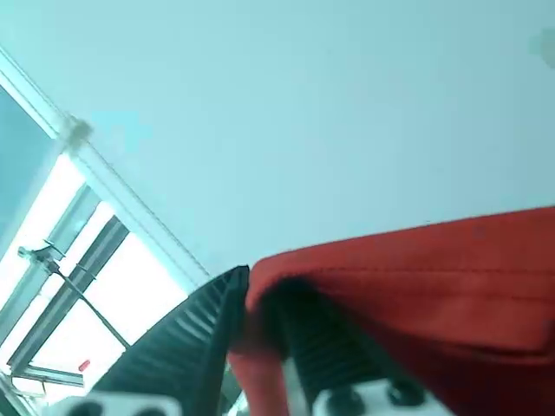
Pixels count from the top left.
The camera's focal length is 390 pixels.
the point at 364,225 depth estimate = 59.5 centimetres.
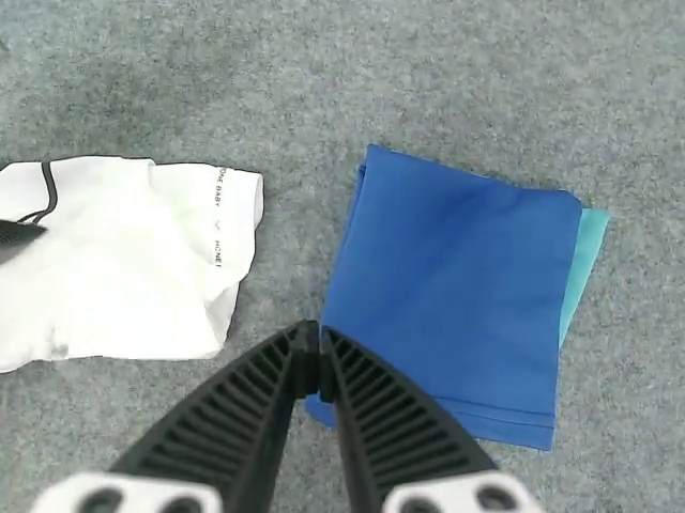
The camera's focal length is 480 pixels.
the teal shirt at 594,229 depth estimate = 32.2 centimetres.
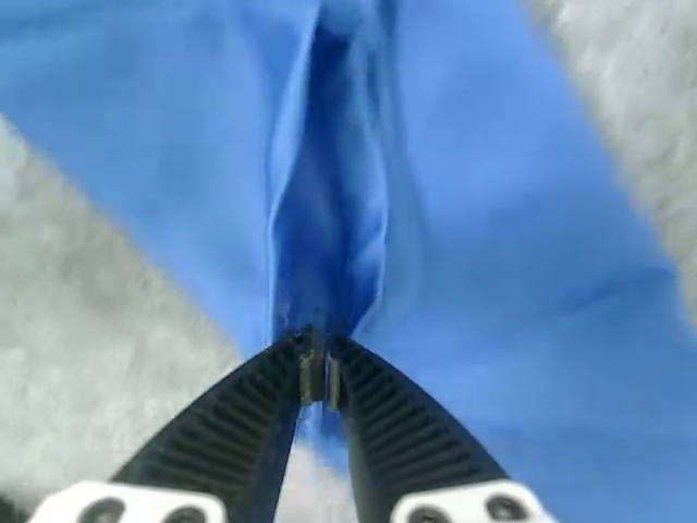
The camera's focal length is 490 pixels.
the point at 337,475 depth estimate = 21.4 centimetres.
